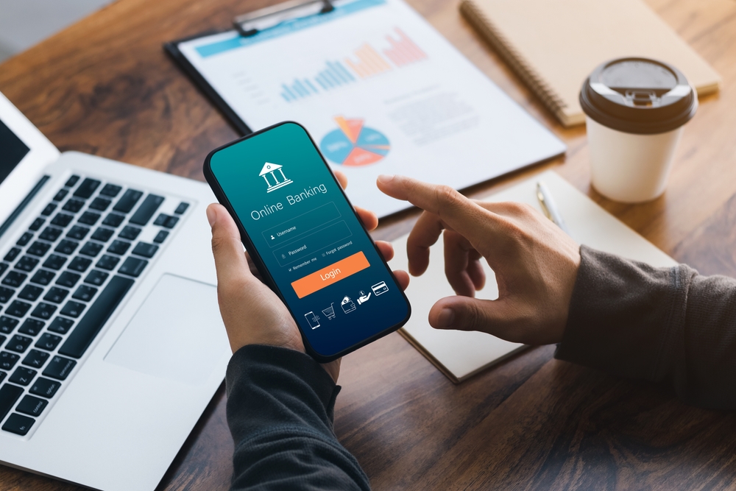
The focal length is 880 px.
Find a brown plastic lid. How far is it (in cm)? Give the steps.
Location: (639, 96)
Endpoints: (581, 90), (696, 102)
Span in the image = √((696 - 581)² + (102 - 90)²) = 116 px
Real span ≈ 8.5 cm
Depth = focal length · real span / span in the image = 880 · 8.5 / 116 = 64.5 cm
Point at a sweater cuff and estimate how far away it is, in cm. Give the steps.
Location: (621, 315)
Endpoints: (612, 372), (631, 260)
Span in the image = √((631 - 612)² + (372 - 260)²) = 114 px
Real span ≈ 7.5 cm
Depth = focal length · real span / span in the image = 880 · 7.5 / 114 = 57.9 cm
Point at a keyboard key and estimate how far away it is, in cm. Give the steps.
Location: (96, 317)
Endpoints: (45, 374), (126, 277)
Span in the image = √((126 - 45)² + (374 - 277)²) = 126 px
Real span ≈ 8.9 cm
Depth = focal length · real span / span in the image = 880 · 8.9 / 126 = 62.2 cm
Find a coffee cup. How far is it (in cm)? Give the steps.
Location: (634, 126)
Endpoints: (624, 201), (643, 58)
Span in the image = √((643 - 624)² + (201 - 58)²) = 144 px
Real span ≈ 10.8 cm
Depth = focal length · real span / span in the image = 880 · 10.8 / 144 = 66.0 cm
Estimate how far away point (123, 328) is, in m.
0.616
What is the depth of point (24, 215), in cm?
67.7
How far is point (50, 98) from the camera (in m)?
0.808
